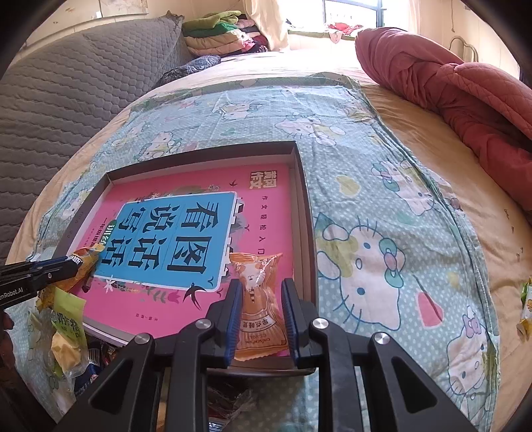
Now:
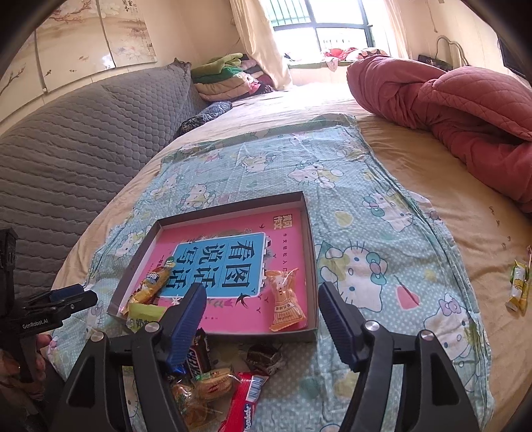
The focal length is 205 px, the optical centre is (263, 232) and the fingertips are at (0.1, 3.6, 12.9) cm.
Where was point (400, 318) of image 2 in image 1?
[421, 340]
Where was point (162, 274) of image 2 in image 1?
[99, 245]
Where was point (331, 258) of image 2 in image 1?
[331, 240]
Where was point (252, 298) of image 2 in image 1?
[207, 293]
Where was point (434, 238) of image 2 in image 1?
[457, 232]
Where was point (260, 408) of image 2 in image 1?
out of view
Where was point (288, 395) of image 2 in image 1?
out of view
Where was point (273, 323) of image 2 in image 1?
[238, 348]
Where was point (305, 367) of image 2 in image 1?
[285, 409]
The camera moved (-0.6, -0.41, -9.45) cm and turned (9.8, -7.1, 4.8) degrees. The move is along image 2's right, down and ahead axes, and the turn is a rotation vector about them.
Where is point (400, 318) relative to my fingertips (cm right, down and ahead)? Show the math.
In image 1: (421, 340)
Lens distortion: too large to triangulate
Estimated depth ~ 17.0 cm
Right of the camera ~ 14.8 cm
Down from the camera ~ 9.2 cm
From the fingertips = (right, down, depth) - fingertips = (14.8, 9.2, 17.0) - (0.1, 3.6, 12.9) = (14.7, 5.6, 4.1) cm
If I closed now, would that point be between the fingertips? no
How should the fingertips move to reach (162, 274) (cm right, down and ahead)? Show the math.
In image 1: (99, 245)
Lens distortion: too large to triangulate
Estimated depth ~ 27.9 cm
Right of the camera ~ -15.4 cm
Down from the camera ~ 6.4 cm
From the fingertips = (right, down, depth) - fingertips = (-15.4, 6.4, 27.9) - (0.1, 3.6, 12.9) = (-15.5, 2.8, 15.0) cm
If I closed now, would that point be between the fingertips? no
